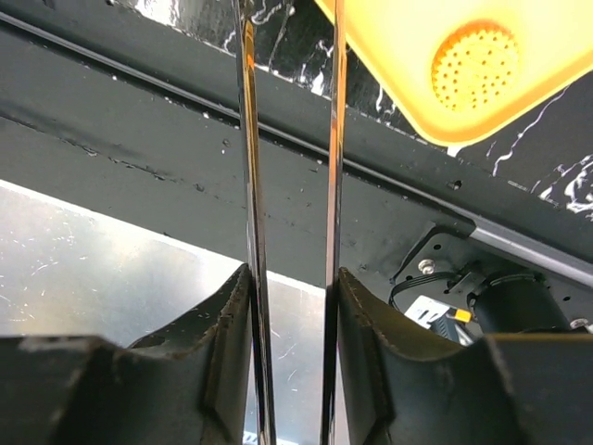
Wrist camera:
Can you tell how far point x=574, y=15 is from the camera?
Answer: 198 mm.
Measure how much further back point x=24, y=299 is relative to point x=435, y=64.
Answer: 164 mm.
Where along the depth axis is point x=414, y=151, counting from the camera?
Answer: 274 mm.
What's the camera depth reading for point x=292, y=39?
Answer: 216 mm.
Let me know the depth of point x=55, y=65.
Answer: 232 mm.
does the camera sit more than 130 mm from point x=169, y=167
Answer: Yes.
